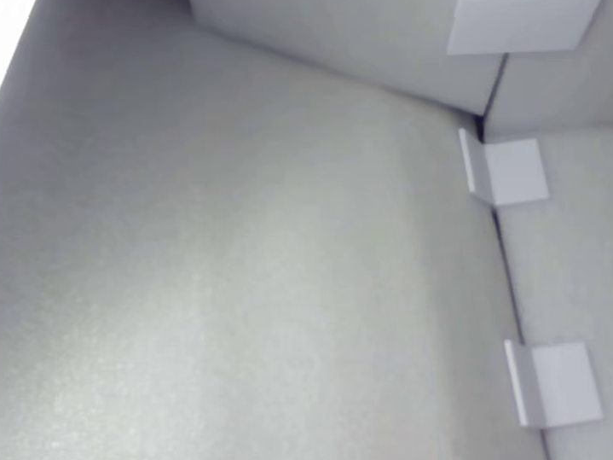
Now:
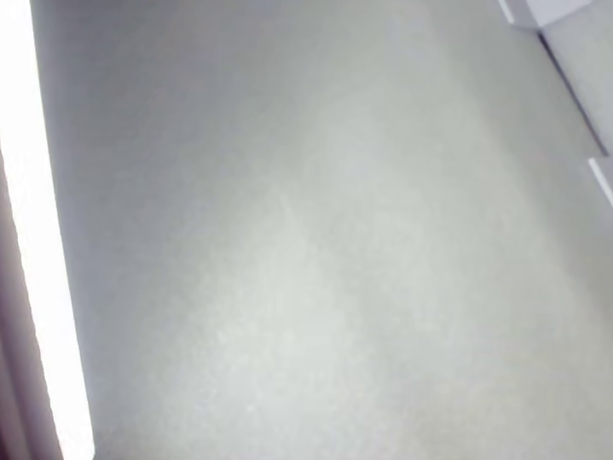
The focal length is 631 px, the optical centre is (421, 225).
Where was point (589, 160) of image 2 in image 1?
[506, 342]
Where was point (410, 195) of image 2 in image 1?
[324, 315]
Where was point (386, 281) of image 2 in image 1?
[267, 395]
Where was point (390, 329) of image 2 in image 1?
[252, 450]
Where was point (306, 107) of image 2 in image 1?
[253, 199]
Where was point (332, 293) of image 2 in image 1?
[205, 390]
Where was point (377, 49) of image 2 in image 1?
[341, 172]
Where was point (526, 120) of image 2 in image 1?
[458, 283]
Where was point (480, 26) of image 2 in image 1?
[442, 185]
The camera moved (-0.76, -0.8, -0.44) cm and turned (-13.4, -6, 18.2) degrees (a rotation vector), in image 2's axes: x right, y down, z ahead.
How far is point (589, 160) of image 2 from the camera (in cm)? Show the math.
Same point in image 1: (506, 342)
Lens distortion: small
Corrected for the turn = (506, 342) rotated by (13.4, 6, -18.2) degrees = (582, 153)
Shift in x = 582 - 589 = -7 px, too small to triangulate
Depth by eye ≈ 59.9 cm
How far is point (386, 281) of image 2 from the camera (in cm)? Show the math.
Same point in image 1: (267, 395)
Lens distortion: small
Corrected for the turn = (267, 395) rotated by (13.4, 6, -18.2) degrees = (374, 271)
Shift in x = 374 - 386 = -12 px
Pixels from centre = 374 - 421 = -47 px
Depth = (focal length × move right - pixels from centre × move ahead) / shift = (631 × (-0.76) - (-47) × (-0.44)) / (-12) = (-479.56 - 20.68) / (-12) = -500.24 / (-12) = 41.7 cm
